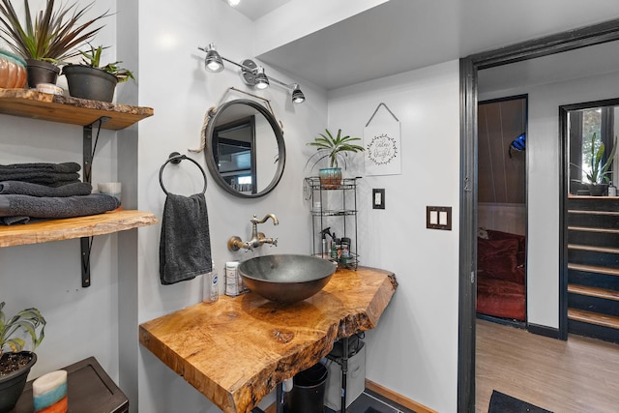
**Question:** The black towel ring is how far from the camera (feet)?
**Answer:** ~4.4 feet

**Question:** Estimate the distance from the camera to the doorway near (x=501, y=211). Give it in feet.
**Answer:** ~9.3 feet

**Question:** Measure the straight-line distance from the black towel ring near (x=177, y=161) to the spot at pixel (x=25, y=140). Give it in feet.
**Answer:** ~1.5 feet

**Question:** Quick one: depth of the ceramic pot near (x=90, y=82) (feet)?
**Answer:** ~3.4 feet

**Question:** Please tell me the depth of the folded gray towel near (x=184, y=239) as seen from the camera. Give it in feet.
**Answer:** ~4.2 feet

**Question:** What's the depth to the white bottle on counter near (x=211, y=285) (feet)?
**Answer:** ~4.6 feet

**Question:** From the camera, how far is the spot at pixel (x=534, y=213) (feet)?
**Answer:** ~8.4 feet

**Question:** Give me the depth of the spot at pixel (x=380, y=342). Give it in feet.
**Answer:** ~6.3 feet

